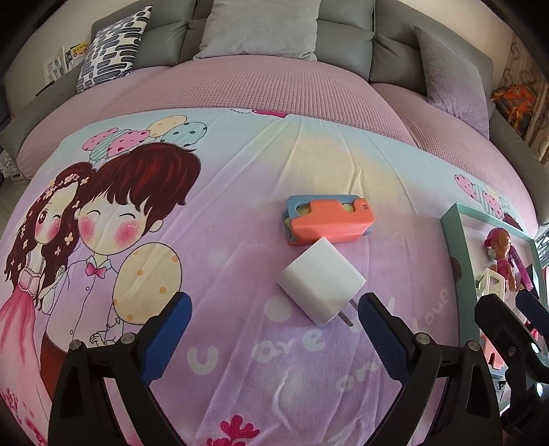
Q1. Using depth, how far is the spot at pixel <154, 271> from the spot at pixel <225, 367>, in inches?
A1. 3.3 in

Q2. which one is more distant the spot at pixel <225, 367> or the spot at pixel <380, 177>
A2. the spot at pixel <380, 177>

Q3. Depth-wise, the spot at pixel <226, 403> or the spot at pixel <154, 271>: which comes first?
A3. the spot at pixel <226, 403>

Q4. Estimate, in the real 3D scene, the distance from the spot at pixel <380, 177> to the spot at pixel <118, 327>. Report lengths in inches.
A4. 11.0 in

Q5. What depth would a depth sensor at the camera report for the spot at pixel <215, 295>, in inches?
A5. 5.2 in

